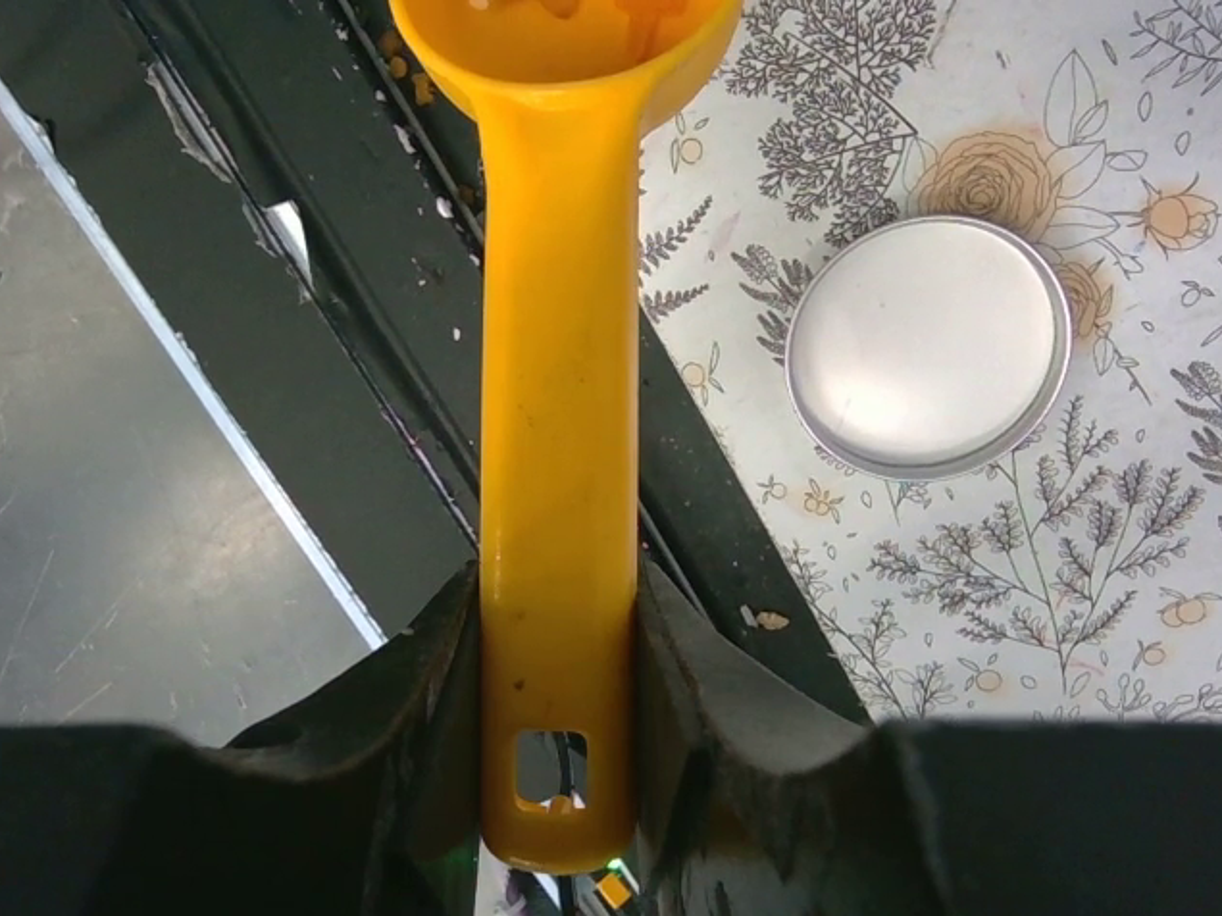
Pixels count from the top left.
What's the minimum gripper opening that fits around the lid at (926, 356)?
Maybe 8.6 centimetres.
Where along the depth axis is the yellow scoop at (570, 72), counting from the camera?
12.2 centimetres from the camera.
